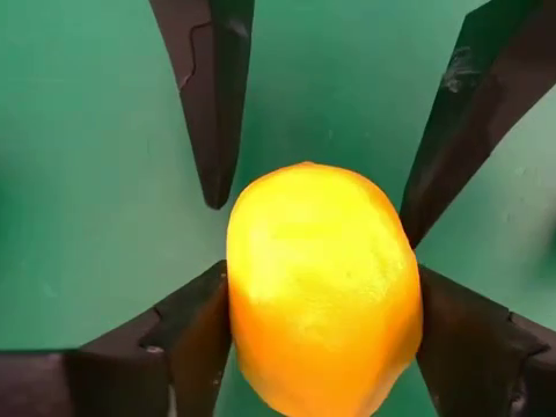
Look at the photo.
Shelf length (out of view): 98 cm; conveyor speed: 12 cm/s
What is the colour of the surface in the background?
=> Green
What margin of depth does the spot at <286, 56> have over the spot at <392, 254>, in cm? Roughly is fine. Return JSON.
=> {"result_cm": 8}
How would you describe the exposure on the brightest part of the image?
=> Very bright, nearly overexposed
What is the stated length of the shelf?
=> 98 cm
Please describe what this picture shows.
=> The picture shows a rounded, bright yellow-orange object between the dark fingers of a gripper, above a green surface.
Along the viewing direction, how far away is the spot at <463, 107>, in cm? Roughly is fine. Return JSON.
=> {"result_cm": 9}
